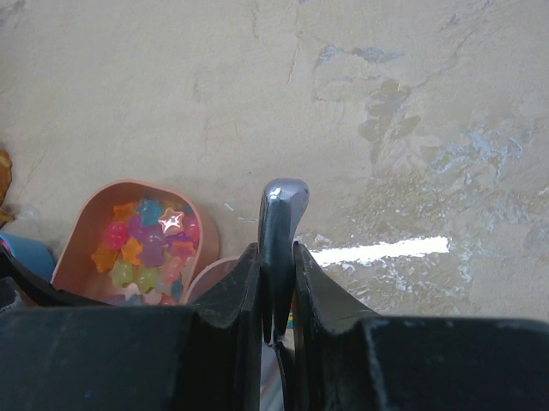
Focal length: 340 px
camera to point [220, 80] distance pls
Use inches. Leave out the unit. -> 12.1
Find the depth of point [371, 101]. Use inches. Leave out the unit. -> 10.9
Determine whether point [294, 59] is located at a distance greater than 20 inches from the camera. (Y/N) -> N.
